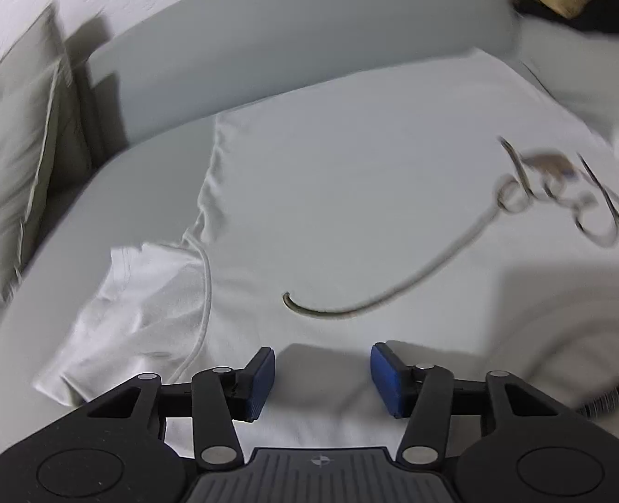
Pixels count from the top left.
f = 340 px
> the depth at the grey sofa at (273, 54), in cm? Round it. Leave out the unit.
53
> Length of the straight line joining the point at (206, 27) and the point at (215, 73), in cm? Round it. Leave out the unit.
10
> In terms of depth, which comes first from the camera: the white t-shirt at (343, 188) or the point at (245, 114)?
white t-shirt at (343, 188)
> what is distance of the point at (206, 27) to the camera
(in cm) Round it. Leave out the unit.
52
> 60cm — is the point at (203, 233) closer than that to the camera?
yes
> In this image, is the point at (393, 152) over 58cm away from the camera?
no
